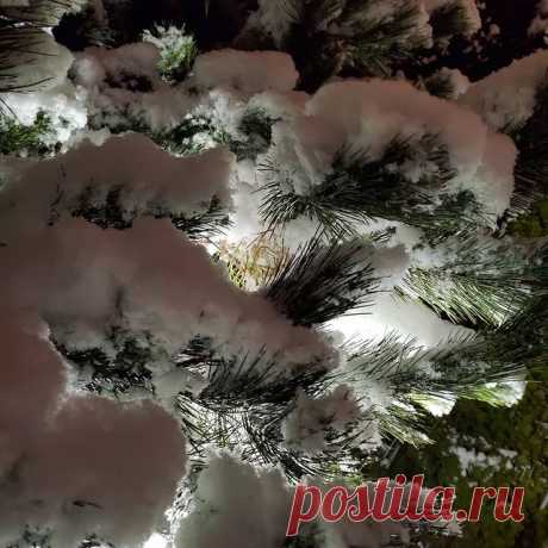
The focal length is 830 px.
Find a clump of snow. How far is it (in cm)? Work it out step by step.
Location: (387, 123)
Edge pixels: (275, 125), (514, 156)
Apparent span = sqrt((514 - 275)^2 + (156 - 125)^2) = 241 px
Real span: about 29.3 cm
Depth = focal length * real span / apparent span = 830 * 29.3 / 241 = 100.9 cm
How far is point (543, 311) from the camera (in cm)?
110.3
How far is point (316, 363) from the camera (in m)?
1.010
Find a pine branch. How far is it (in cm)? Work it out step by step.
Location: (374, 193)
Edge pixels: (265, 195), (469, 193)
Apparent span = sqrt((469 - 265)^2 + (195 - 193)^2) = 204 px
Real span: about 25.6 cm
Depth = focal length * real span / apparent span = 830 * 25.6 / 204 = 104.2 cm
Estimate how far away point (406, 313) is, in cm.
128.7
